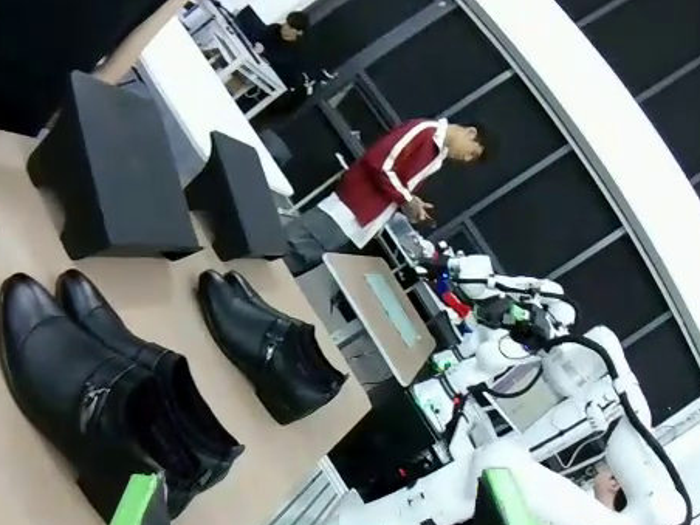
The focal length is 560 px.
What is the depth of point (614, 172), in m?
3.734
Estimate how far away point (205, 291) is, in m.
0.836
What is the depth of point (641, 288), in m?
4.038
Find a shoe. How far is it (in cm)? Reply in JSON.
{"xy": [253, 336], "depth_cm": 81.8}
